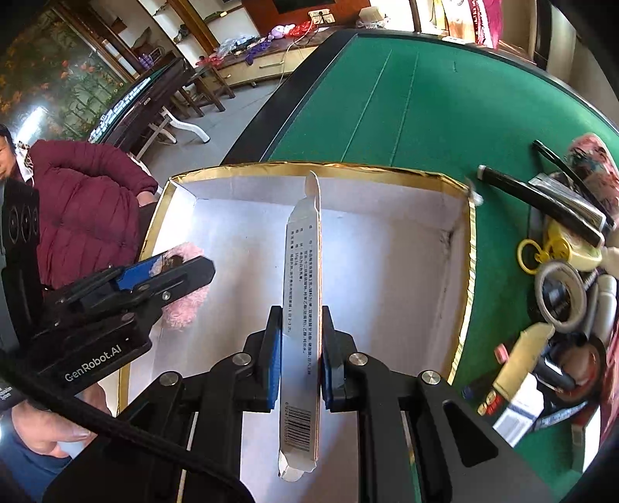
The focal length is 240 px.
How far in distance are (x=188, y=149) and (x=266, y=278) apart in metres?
1.914

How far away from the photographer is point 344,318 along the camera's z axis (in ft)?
0.480

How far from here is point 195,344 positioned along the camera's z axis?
18.6 centimetres

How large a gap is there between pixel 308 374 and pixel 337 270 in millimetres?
83

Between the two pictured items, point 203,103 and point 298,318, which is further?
point 203,103

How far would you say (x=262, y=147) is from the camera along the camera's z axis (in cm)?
25.3

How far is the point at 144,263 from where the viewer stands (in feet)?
0.465

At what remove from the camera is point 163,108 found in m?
1.199

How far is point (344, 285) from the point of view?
154 mm

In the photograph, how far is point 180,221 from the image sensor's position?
0.713 ft

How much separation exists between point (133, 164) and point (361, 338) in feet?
2.356

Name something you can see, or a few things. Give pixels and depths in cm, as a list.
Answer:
- flattened carton (302, 294): 10.4 cm

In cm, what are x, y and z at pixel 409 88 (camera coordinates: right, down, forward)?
(13.9, -20.7, 22.1)

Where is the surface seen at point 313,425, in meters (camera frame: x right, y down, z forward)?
(0.006, 0.070, 0.079)

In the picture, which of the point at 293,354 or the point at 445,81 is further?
the point at 445,81

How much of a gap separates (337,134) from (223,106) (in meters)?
1.968

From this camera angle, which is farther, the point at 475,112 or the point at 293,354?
the point at 475,112

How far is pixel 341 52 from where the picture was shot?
301 mm
